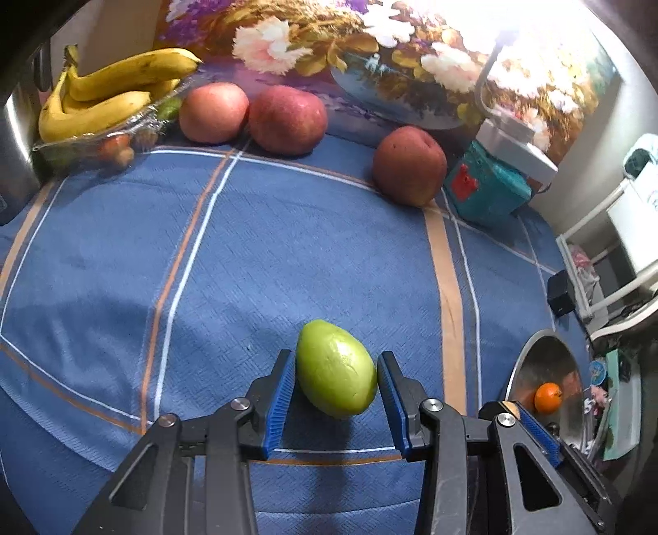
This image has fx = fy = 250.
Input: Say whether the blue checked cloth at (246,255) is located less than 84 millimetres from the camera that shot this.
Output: Nope
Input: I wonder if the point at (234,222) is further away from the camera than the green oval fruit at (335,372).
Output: Yep
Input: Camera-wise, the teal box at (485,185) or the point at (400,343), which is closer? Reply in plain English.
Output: The point at (400,343), by the look of it.
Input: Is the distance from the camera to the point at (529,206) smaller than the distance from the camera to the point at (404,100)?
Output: Nope
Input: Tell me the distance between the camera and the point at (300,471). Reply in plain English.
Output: It's 120 millimetres away.
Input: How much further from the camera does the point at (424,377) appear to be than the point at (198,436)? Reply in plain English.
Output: Looks like 101 millimetres.
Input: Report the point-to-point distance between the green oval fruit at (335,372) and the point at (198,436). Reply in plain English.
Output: About 68 millimetres.
